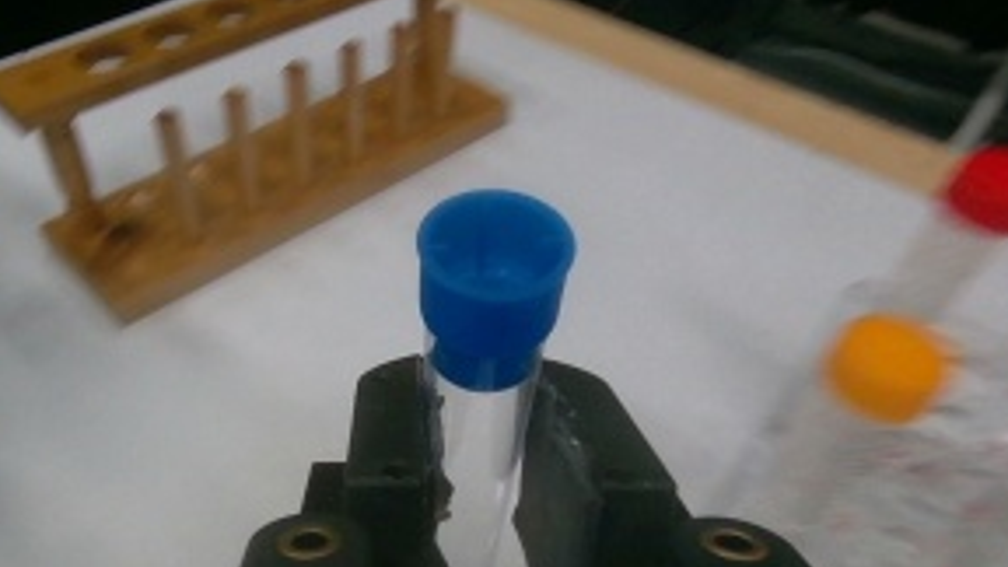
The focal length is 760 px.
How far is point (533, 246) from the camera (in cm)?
6.9
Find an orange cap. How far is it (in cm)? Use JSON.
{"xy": [890, 358], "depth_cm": 14.5}
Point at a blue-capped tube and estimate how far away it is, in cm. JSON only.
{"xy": [491, 236], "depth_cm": 7.0}
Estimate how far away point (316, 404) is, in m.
0.29
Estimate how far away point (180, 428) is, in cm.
28.3
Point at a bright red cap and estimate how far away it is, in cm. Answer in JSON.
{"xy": [1006, 180], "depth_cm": 17.6}
